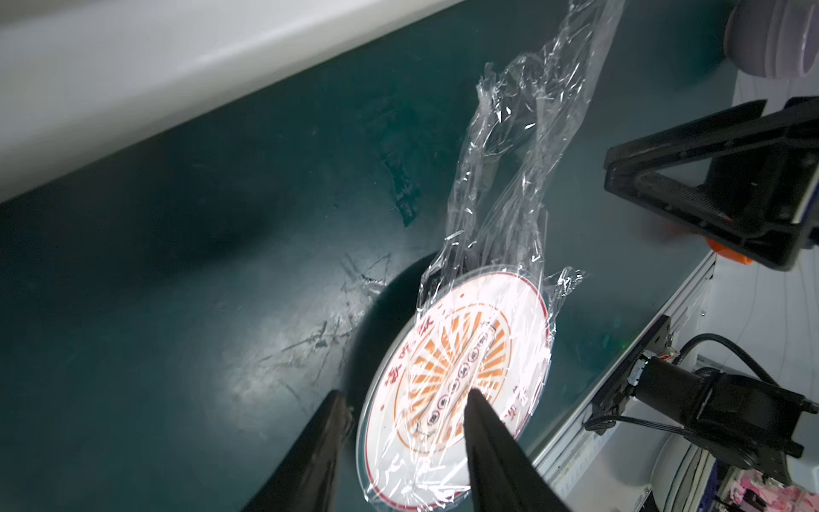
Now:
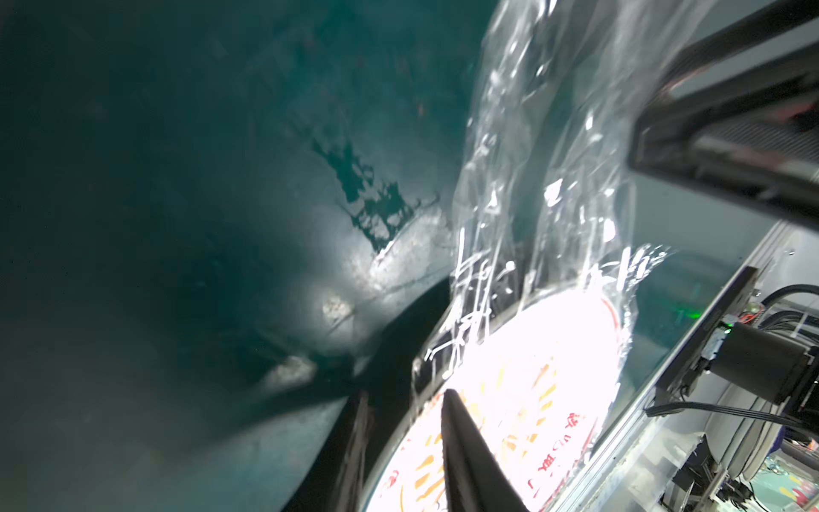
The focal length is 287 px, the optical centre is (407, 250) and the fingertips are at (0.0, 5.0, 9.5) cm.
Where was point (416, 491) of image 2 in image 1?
[409, 401]
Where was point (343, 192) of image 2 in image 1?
[394, 187]
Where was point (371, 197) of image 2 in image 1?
[406, 193]
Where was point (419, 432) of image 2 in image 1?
[414, 347]
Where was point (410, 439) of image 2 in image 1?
[407, 348]
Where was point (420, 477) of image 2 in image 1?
[412, 390]
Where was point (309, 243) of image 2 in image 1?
[375, 210]
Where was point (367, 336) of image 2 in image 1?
[392, 273]
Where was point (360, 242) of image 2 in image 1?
[398, 216]
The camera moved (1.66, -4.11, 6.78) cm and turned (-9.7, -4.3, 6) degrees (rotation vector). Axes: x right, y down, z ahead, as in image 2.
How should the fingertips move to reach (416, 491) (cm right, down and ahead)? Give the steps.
Same point in image 1: (409, 401)
Lens distortion: small
Corrected for the turn = (409, 401) rotated by (9.7, 4.3, -6) degrees = (442, 342)
Parallax in y = 342 - 491 = -149 px
Pixels from centre = 342 - 250 = 92 px
Depth = (focal length * move down - pixels from centre * move ahead) / parallax = (287 * (-4.11) - 92 * 6.78) / (-149) = (-1179.57 - 623.76) / (-149) = -1803.33 / (-149) = 12.1 cm
Right of the camera: about 0.4 cm
Down from the camera: about 9.6 cm
Offset = (right, down, depth) - fingertips = (0.4, 9.6, 12.1) - (0.0, 5.0, 9.5) = (0.4, 4.6, 2.6) cm
Between the fingers? no
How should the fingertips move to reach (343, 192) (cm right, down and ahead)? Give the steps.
Same point in image 1: (394, 187)
Lens distortion: small
Corrected for the turn = (394, 187) rotated by (9.7, 4.3, -6) degrees = (406, 134)
Parallax in x = 406 - 343 = 63 px
Pixels from centre = 406 - 407 = -1 px
Depth = (focal length * move right - pixels from centre * move ahead) / parallax = (287 * 1.66 - (-1) * 6.78) / 63 = (476.42 - (-6.78)) / 63 = 483.2 / 63 = 7.7 cm
Right of the camera: about -1.7 cm
Down from the camera: about -1.4 cm
Offset = (right, down, depth) - fingertips = (-1.7, -1.4, 7.7) - (0.0, 5.0, 9.5) = (-1.7, -6.4, -1.8) cm
Between the fingers? no
